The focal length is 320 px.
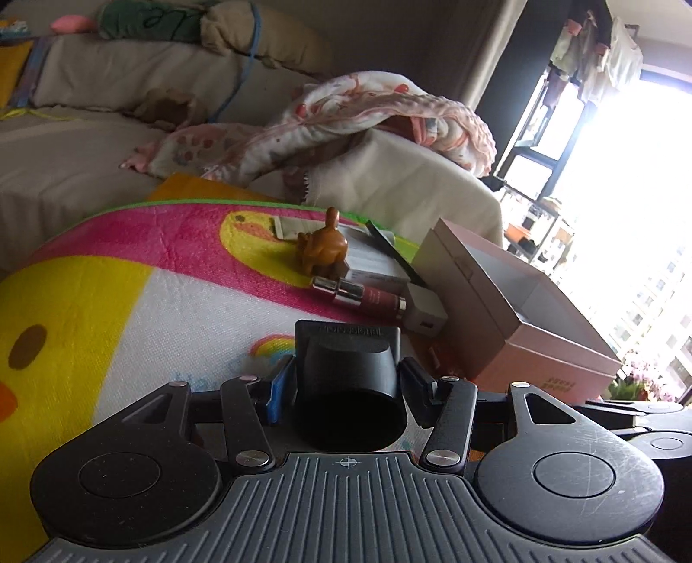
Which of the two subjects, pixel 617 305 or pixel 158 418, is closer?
pixel 158 418

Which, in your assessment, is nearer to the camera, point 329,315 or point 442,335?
point 329,315

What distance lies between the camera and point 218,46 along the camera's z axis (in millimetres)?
706

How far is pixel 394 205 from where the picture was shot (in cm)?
45.3

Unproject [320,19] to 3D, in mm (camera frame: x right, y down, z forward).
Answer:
(-90, -922, 841)

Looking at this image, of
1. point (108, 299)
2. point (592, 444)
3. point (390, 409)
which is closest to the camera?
point (592, 444)

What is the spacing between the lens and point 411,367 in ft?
0.399

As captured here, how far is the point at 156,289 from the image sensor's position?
16.9 cm

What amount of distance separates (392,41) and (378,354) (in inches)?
46.65

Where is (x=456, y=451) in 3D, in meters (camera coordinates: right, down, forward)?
(0.025, 0.037, 0.063)

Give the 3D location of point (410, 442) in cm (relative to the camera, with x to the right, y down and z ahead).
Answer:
(3.6, 8.7, 16.3)

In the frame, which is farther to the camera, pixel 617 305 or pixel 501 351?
pixel 617 305

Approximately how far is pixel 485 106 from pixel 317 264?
0.977 metres

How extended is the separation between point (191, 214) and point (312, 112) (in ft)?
0.908

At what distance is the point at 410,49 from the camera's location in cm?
90.8

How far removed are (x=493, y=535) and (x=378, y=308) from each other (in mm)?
209

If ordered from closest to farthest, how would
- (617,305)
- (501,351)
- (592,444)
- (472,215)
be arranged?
(592,444) → (501,351) → (472,215) → (617,305)

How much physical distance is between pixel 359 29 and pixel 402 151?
0.841 meters

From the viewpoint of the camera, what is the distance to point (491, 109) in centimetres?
89.3

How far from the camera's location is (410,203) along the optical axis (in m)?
0.456

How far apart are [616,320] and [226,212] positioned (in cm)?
256.0

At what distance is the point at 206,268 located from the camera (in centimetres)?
20.7

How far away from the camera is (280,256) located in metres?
0.269
